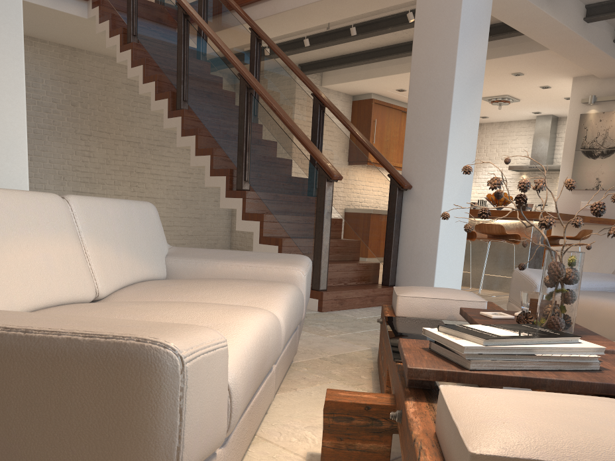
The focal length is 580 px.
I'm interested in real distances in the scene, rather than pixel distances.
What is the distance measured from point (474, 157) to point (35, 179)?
606 cm

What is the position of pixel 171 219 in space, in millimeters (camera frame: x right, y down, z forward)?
(-2266, -168, 9795)

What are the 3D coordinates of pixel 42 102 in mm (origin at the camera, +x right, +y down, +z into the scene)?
(-3625, -1712, 8336)

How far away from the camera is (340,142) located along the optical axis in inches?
223

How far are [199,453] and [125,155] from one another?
28.7ft

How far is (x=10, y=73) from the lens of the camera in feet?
8.40

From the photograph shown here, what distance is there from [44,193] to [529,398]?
1640mm

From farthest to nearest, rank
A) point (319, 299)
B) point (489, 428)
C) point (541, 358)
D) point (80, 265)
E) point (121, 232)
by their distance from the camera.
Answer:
point (319, 299)
point (121, 232)
point (80, 265)
point (541, 358)
point (489, 428)

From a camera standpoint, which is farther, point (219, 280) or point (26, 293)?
point (219, 280)

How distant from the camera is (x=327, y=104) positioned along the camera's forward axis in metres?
5.74

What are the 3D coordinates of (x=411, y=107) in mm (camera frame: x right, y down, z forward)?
(889, -1026, 5177)

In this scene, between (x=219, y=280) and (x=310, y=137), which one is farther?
(x=310, y=137)

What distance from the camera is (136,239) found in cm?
257

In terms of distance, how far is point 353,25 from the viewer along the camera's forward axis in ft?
24.7

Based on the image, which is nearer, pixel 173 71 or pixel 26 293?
pixel 26 293

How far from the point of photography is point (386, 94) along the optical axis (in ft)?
33.4

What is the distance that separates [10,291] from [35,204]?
0.37 metres

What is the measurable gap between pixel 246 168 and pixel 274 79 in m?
1.53

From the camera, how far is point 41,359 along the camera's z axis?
35.0 inches

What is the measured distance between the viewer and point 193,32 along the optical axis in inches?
230

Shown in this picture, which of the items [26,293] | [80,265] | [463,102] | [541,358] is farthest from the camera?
[463,102]

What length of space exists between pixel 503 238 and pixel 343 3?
2987 millimetres

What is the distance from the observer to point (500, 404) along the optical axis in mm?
963
